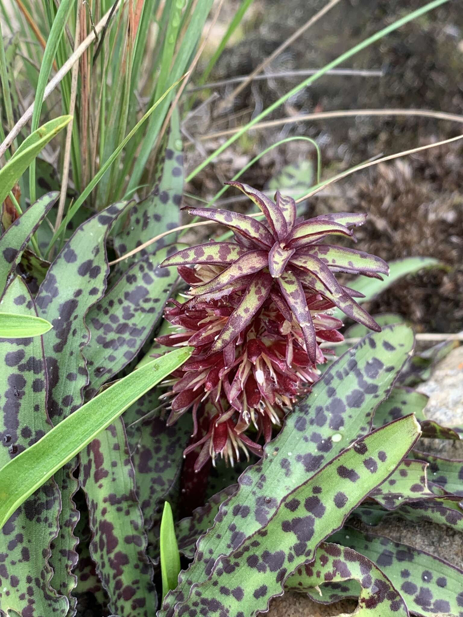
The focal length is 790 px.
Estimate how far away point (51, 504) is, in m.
0.24
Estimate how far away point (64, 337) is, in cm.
26.1
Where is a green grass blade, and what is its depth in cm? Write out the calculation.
Position in the image: (105, 168)
Edges: (47, 253), (181, 77)
Apparent size = sqrt((181 - 47)^2 + (253 - 77)^2) = 221 px
Actual size: about 7.3 cm
Depth = focal length * actual size / apparent size = 790 * 7.3 / 221 = 26.1 cm
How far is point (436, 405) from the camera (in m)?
0.33
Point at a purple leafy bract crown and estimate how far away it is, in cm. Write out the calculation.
Position in the image: (279, 264)
Edges: (168, 257), (387, 274)
Apparent size = sqrt((387 - 168)^2 + (274 - 257)^2) = 220 px
Actual size: about 6.4 cm
Depth = focal length * actual size / apparent size = 790 * 6.4 / 220 = 23.0 cm
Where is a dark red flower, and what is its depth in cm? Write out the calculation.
Position in the image: (259, 318)
Edges: (195, 469), (294, 202)
Apparent size = sqrt((294 - 195)^2 + (469 - 202)^2) = 285 px
Actual size: about 8.7 cm
Depth = focal length * actual size / apparent size = 790 * 8.7 / 285 = 24.1 cm
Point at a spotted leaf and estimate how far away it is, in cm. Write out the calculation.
Position in the image: (67, 356)
Edges: (57, 588), (82, 224)
Apparent size = sqrt((82 - 57)^2 + (588 - 224)^2) = 365 px
Actual size: about 12.0 cm
Depth = focal length * actual size / apparent size = 790 * 12.0 / 365 = 26.0 cm
